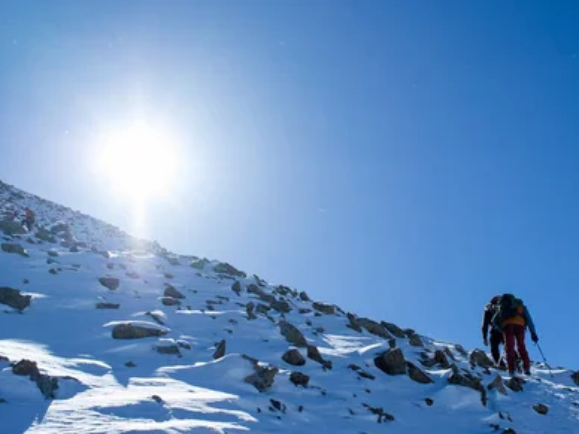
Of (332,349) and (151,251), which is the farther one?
(151,251)

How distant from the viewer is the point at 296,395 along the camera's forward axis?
7838 millimetres

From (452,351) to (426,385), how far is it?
17.1 feet

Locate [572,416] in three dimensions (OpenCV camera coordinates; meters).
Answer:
(5.38, 3.82, 8.52)

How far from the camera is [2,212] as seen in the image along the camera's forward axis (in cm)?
2851

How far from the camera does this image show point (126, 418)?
18.5 ft

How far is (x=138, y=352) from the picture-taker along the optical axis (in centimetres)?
895

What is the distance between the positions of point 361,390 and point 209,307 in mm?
5929

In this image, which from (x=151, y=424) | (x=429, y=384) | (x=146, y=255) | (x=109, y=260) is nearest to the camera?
(x=151, y=424)

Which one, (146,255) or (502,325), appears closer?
(502,325)

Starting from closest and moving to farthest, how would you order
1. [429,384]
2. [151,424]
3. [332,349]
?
[151,424] < [429,384] < [332,349]

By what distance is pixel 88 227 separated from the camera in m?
33.3

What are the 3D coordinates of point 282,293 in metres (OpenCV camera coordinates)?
(-0.20, 2.95, 18.78)

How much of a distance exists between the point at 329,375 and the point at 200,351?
2.50m

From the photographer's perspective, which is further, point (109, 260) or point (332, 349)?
point (109, 260)

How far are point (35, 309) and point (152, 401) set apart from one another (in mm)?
5676

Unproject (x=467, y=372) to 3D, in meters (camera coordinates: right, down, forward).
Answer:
(3.96, 3.46, 10.26)

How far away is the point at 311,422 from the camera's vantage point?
6.85m

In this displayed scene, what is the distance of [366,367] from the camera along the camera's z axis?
32.4 feet

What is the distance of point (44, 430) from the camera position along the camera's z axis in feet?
16.9

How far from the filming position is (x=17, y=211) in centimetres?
3110

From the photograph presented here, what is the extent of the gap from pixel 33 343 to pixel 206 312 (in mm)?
4617

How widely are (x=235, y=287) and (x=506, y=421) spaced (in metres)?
10.7
